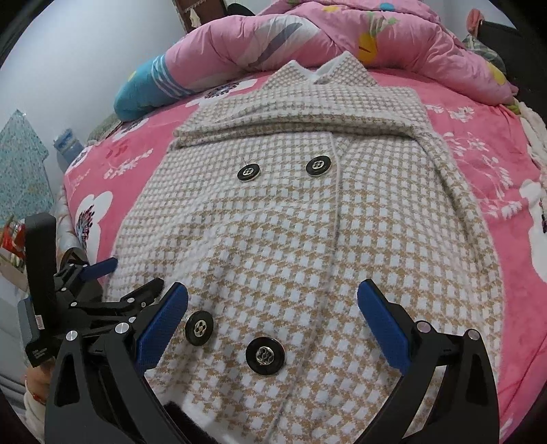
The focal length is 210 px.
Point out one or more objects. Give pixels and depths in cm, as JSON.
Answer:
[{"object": "houndstooth coat", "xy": [280, 239], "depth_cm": 16.6}]

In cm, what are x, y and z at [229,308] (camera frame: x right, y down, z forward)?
(-3.0, 6.0, 14.3)

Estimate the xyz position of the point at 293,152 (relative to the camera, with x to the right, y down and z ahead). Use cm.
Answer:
(2.6, -8.5, 23.2)

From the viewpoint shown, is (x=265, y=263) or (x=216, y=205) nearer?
(x=265, y=263)

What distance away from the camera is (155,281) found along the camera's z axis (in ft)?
0.572

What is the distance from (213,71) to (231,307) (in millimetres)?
756

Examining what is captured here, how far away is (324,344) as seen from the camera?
11.7cm

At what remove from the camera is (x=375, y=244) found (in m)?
0.142

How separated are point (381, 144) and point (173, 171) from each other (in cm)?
29.2

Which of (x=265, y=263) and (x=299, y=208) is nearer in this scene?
(x=265, y=263)

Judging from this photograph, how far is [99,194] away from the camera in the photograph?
358 mm

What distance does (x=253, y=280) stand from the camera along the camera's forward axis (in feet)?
0.493

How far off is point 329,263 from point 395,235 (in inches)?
2.17

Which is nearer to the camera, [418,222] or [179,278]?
[418,222]

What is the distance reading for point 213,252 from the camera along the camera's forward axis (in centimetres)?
16.4

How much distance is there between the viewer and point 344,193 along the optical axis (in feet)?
0.586

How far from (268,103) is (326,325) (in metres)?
0.303

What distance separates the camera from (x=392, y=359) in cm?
6.4
